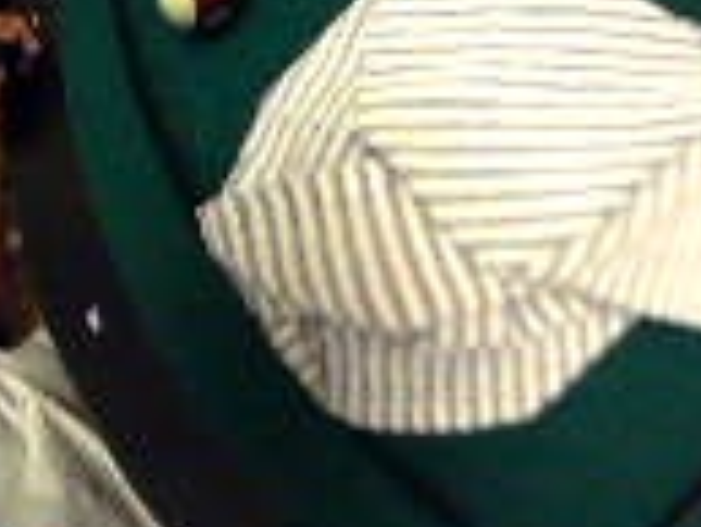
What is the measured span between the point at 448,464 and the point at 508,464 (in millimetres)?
31

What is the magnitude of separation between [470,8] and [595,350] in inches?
7.81

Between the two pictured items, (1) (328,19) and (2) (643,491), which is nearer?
(2) (643,491)

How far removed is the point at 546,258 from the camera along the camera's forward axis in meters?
0.180

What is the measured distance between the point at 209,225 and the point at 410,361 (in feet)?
0.398

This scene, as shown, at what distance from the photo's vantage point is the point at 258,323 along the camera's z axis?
0.232 meters

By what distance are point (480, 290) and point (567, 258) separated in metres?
0.041

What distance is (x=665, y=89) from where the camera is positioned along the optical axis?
0.181 meters

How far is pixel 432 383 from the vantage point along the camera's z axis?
223 mm

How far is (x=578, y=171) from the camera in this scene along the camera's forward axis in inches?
7.41

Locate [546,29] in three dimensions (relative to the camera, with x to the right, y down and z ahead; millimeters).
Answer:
(98, -127, 201)

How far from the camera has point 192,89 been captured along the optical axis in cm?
28.4

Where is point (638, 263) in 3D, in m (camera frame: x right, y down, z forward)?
(0.130, 0.004, 0.175)

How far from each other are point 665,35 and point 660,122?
0.203 ft

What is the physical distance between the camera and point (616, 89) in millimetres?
189

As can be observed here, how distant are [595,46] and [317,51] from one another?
0.163m

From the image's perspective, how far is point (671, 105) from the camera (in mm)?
180

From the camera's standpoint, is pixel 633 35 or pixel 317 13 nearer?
pixel 633 35

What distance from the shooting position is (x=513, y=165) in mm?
196

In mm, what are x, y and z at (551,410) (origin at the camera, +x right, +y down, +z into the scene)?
(95, 79, 207)

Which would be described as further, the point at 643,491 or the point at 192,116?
the point at 192,116
